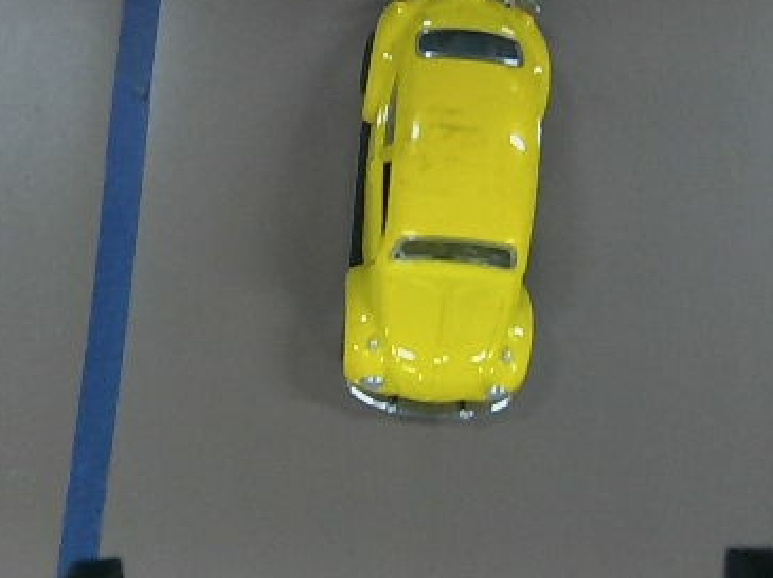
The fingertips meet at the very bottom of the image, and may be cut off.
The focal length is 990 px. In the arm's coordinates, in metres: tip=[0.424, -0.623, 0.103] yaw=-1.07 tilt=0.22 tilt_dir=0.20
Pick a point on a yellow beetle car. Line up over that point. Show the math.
Yellow beetle car: at (443, 223)
Where the gripper would land: (366, 475)
Offset right in the image ≈ 0.017 m
Offset up in the image ≈ 0.064 m
Image right, in the arm's axes = (cos(yaw), sin(yaw)) = (cos(-1.07), sin(-1.07)) = (0.480, -0.877)
Image up, in the arm's axes = (-sin(yaw), cos(yaw)) = (0.877, 0.480)
Move = offset right × image right + offset up × image up = 0.017 × (0.480, -0.877) + 0.064 × (0.877, 0.480) = (0.064, 0.016) m
New position = tip + move = (0.424, -0.623) + (0.064, 0.016) = (0.488, -0.607) m
Distance to move = √(0.064² + 0.016²) = 0.066 m
Lined up already (within 0.02 m)? 0.066 ≥ 0.02, so no
